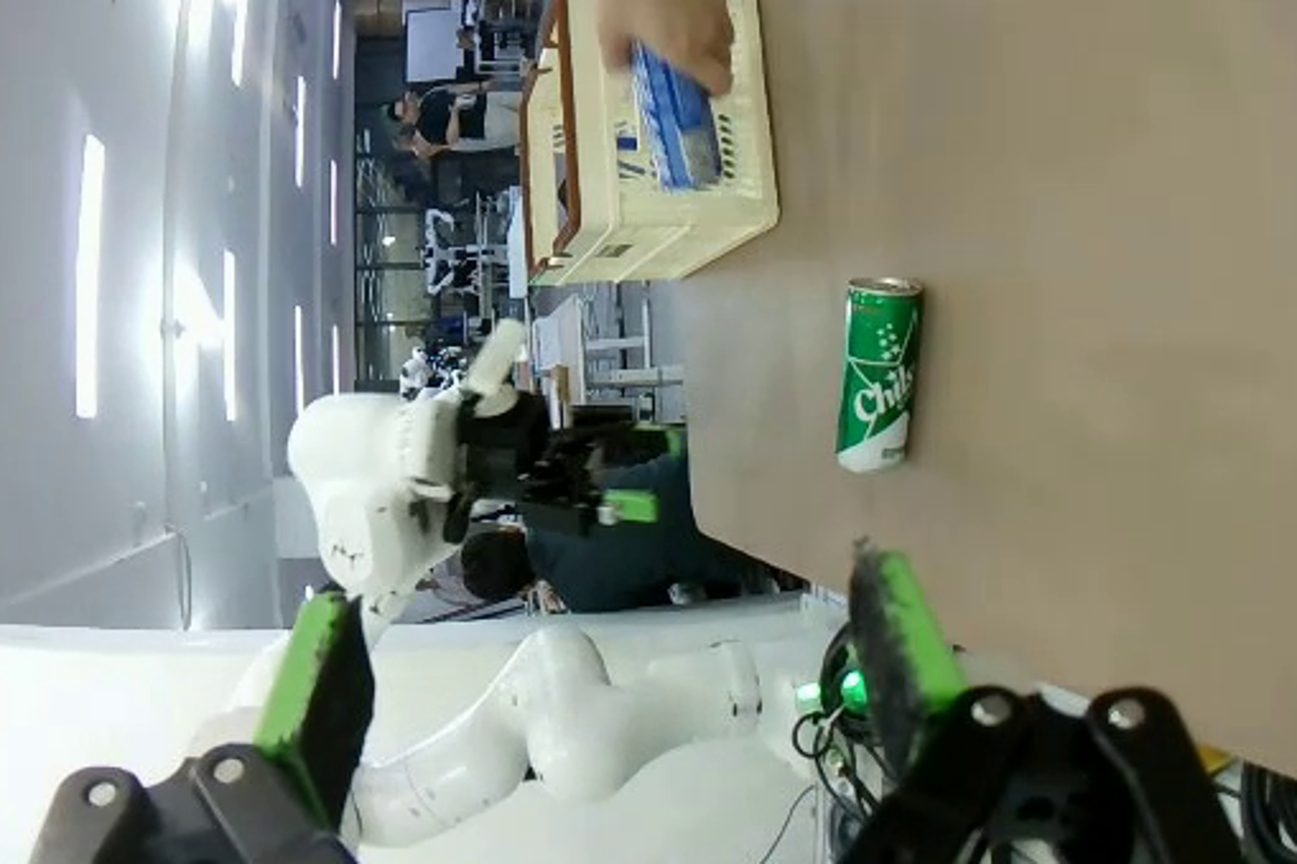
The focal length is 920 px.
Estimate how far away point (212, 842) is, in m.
0.090
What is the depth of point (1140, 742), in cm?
8.6
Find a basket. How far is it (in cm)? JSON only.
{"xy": [673, 215], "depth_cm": 85.3}
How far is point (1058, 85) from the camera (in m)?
0.458
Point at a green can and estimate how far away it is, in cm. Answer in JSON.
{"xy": [882, 378], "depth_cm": 61.8}
